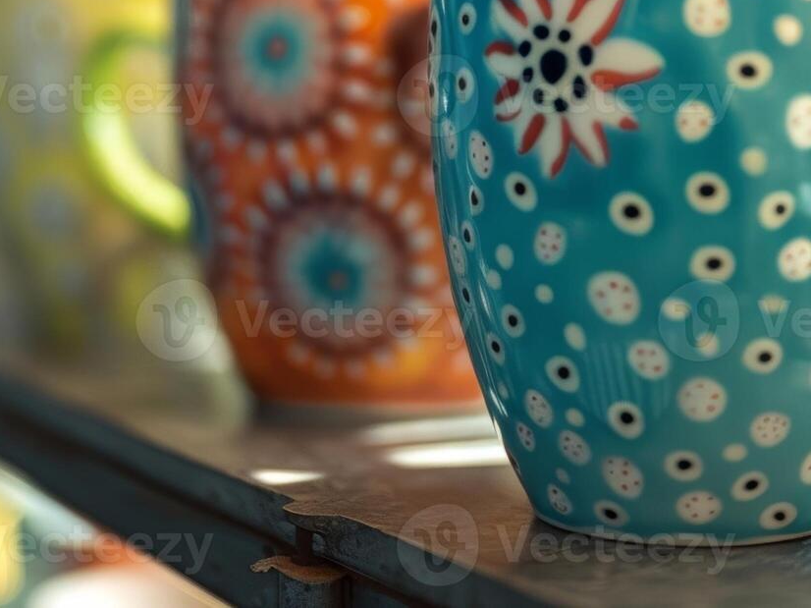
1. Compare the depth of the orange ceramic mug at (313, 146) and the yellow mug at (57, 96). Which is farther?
the yellow mug
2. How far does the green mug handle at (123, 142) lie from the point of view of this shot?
44.4 cm
